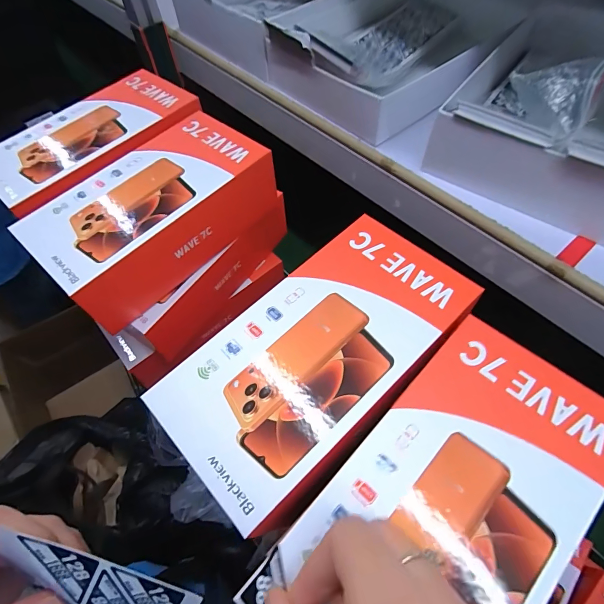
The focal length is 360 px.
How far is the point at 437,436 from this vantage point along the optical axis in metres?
0.173

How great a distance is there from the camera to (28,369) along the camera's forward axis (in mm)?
1083

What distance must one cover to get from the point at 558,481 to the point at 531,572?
4.0 cm

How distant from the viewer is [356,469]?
16.8 centimetres

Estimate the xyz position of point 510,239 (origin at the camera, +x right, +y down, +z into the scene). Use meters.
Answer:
(0.203, -0.060, 0.363)

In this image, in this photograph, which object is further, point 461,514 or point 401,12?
point 401,12

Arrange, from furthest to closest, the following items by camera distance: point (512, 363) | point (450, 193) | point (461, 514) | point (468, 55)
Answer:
point (468, 55) → point (450, 193) → point (512, 363) → point (461, 514)

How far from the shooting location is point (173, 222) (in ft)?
0.844

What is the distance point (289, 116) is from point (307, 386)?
0.440 m

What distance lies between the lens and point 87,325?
1.148m

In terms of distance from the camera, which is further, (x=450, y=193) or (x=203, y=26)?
(x=203, y=26)

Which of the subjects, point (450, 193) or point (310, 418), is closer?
point (310, 418)

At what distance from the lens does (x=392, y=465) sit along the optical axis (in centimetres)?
16.8

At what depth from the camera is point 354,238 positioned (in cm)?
23.9

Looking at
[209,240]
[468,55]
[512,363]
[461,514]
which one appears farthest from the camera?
[468,55]

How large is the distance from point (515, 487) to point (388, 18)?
25.03 inches

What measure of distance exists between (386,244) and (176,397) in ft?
0.510

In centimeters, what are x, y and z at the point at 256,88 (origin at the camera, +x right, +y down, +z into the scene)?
(-6.6, -30.2, 53.2)

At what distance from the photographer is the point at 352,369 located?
191mm

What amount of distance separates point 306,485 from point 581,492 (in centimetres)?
12.0

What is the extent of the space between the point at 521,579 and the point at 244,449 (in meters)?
0.127

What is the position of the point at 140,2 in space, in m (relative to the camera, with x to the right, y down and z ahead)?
(-0.433, -0.797, 1.003)

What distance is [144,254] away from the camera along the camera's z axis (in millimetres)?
251
